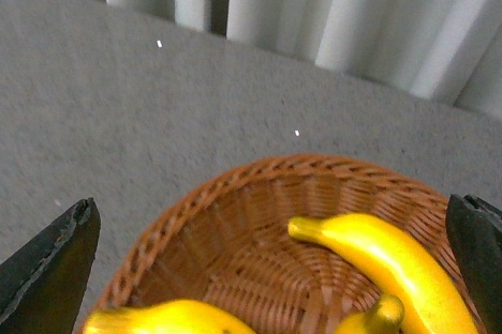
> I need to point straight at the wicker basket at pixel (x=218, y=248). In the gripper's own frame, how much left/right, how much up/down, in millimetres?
13 mm left / 164 mm down
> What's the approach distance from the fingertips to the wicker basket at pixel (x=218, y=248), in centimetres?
13.6 cm
